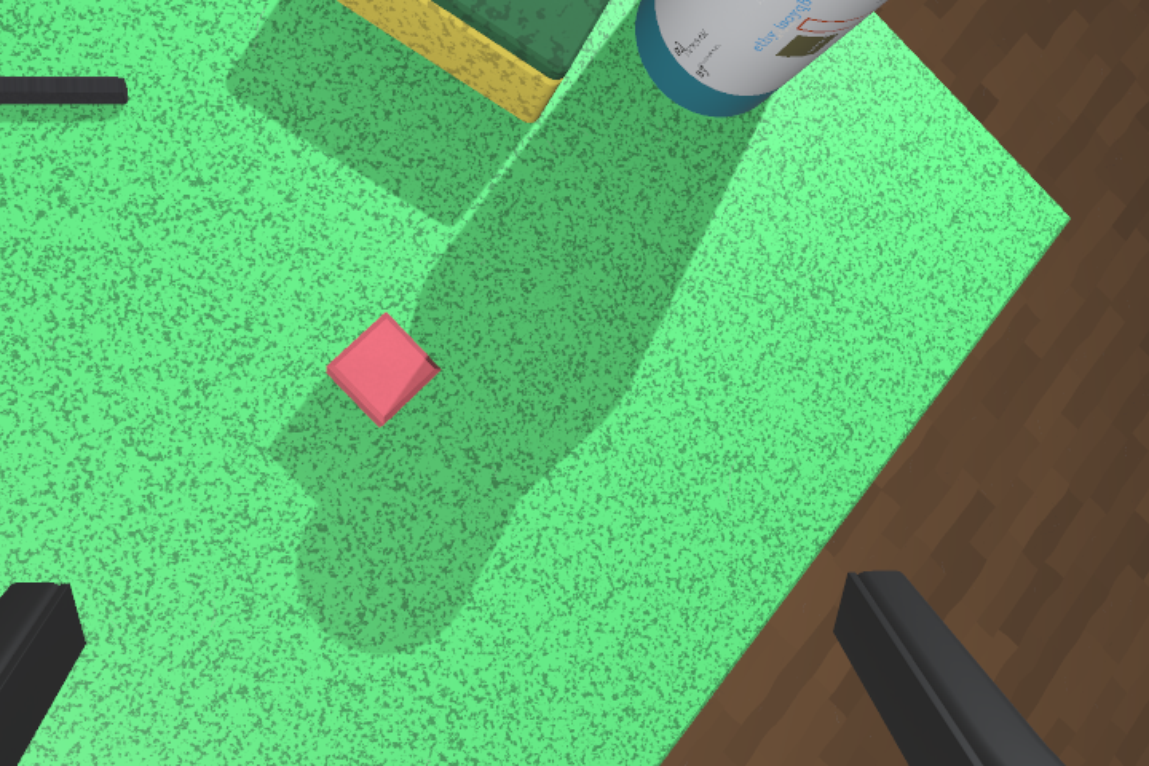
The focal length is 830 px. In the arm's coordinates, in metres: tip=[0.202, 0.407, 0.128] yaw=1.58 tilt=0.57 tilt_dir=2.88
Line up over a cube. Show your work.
Cube: at (382, 369)
Where the gripper would land: (400, 537)
Gap right in the picture ≈ -0.007 m
Gap up in the picture ≈ 0.041 m
Picture right, in the arm's axes = (cos(yaw), sin(yaw)) = (cos(1.58), sin(1.58)) = (-0.009, 1.000)
Picture up, in the arm's axes = (-sin(yaw), cos(yaw)) = (-1.000, -0.009)
Move = gap right × picture right + gap up × picture up = -0.007 × (-0.009, 1.000) + 0.041 × (-1.000, -0.009) = (-0.041, -0.007) m
Goal = tip + move = (0.202, 0.407) + (-0.041, -0.007) = (0.161, 0.400) m
Length of the move = √((-0.041)² + (-0.007)²) = 0.042 m
Already lined up (within 0.02 m)? 0.042 ≥ 0.02, so no
